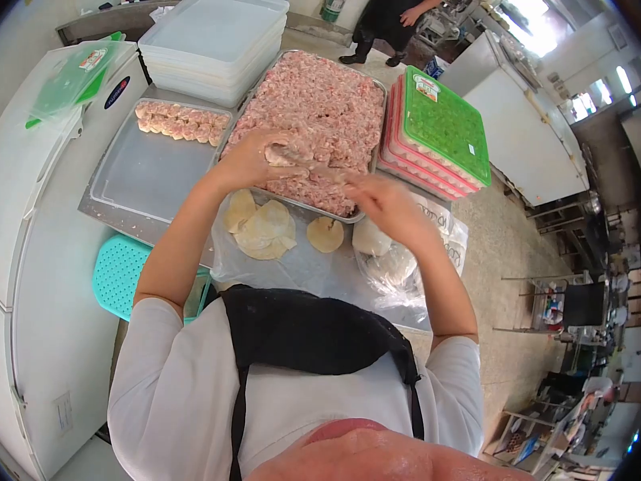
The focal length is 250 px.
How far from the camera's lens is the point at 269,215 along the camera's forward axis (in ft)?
1.726

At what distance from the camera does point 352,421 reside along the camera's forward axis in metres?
0.090

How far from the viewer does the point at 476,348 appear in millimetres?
294

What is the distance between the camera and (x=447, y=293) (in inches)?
12.31

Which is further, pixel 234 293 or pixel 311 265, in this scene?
pixel 311 265

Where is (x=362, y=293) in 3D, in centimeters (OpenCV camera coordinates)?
(9.8, 12.3, 56.6)

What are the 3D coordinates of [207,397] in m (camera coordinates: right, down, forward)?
(-0.091, 0.128, 0.156)

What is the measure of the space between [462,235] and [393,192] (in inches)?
15.61

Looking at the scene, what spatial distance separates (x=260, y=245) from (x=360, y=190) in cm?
27.1

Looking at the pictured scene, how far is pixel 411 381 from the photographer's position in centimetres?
22.9

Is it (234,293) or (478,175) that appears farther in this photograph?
(478,175)

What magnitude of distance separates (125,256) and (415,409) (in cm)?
86.3

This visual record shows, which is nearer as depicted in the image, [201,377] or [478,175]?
[201,377]

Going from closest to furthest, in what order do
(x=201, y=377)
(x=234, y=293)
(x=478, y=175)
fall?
(x=201, y=377) < (x=234, y=293) < (x=478, y=175)

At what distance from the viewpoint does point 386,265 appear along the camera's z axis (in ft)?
1.654

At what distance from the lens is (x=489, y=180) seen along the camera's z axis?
52.8cm

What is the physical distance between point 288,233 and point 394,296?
0.280 meters

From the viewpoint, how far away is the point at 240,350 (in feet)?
0.686

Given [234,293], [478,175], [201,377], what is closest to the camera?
[201,377]

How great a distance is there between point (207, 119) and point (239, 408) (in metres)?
0.582

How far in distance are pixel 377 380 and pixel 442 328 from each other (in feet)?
0.584

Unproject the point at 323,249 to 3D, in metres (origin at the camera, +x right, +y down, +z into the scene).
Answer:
(0.007, 0.021, 0.557)

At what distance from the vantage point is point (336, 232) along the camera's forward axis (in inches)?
22.38
